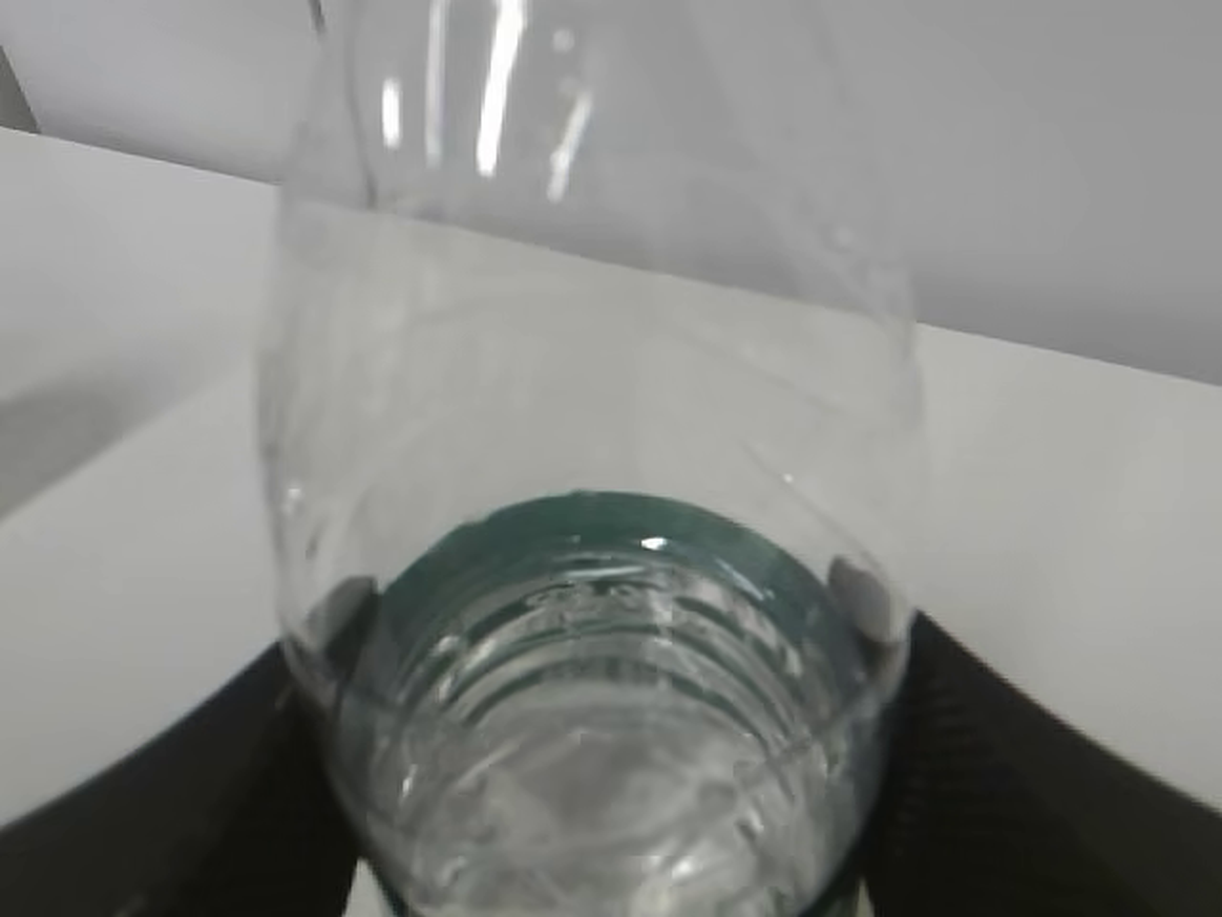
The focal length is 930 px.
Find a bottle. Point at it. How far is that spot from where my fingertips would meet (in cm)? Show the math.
Where the fingertips would meet: at (606, 620), depth ≈ 12.1 cm
Bottle: at (592, 392), depth ≈ 30.2 cm
Forward = object depth − fingertip depth = 30.2 − 12.1 = 18.1 cm
Right of the fingertips ≈ -0.6 cm
Down from the fingertips ≈ -3.5 cm
Distance = √(forward² + right² + down²) = √(18.1² + (-0.6)² + (-3.5)²) = 18.4 cm
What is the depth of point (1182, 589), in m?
0.206
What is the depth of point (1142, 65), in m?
0.243
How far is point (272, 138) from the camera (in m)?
0.458
